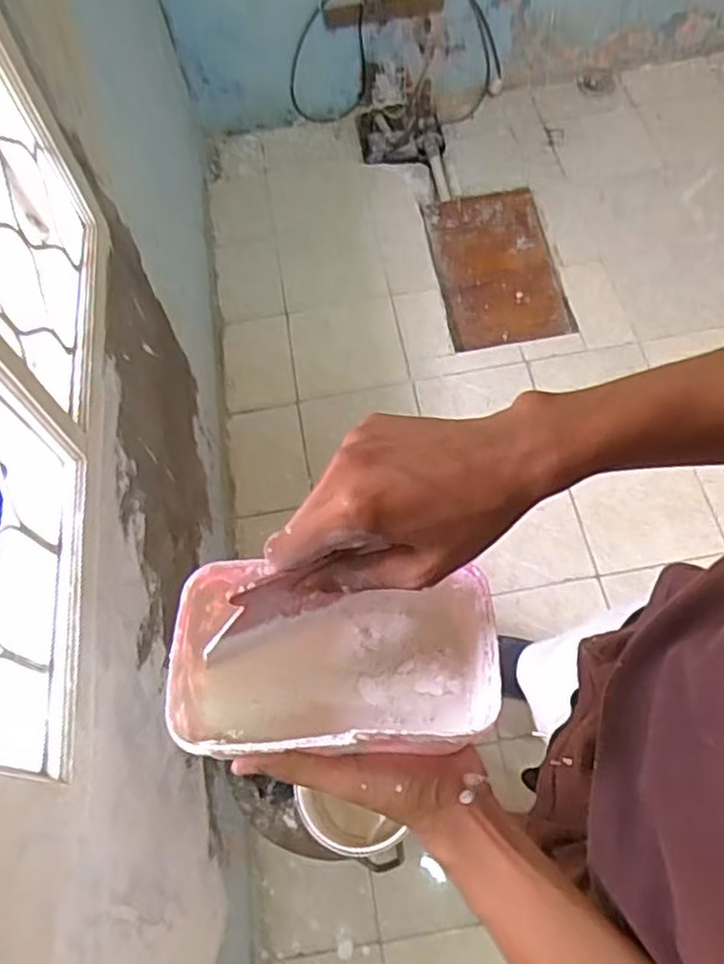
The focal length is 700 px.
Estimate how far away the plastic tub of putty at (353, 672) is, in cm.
42.9
